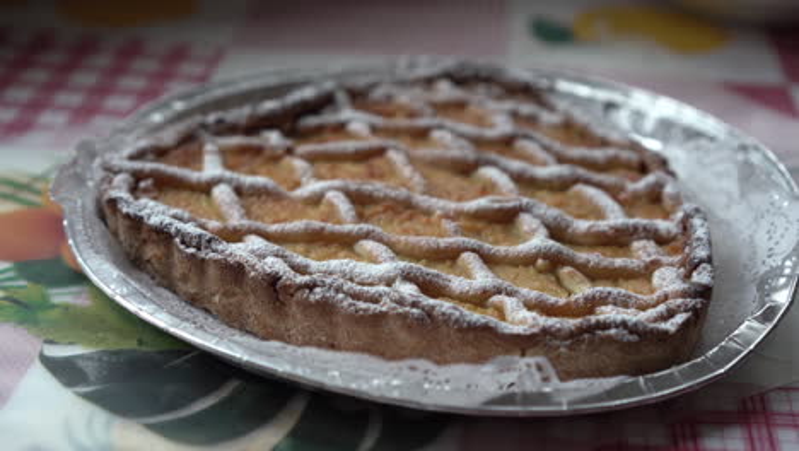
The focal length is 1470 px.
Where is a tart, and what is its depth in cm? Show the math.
Location: (422, 222)
Edges: (104, 187), (709, 258)
Size in the image = √((709 - 104)² + (258 - 187)²) = 609 px
Real size ≈ 25.0 cm
Distance = focal length · real size / size in the image = 1470 · 25.0 / 609 = 60.3 cm
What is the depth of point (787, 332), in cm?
59.2
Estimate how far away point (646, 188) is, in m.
0.640
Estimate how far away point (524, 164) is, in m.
0.650
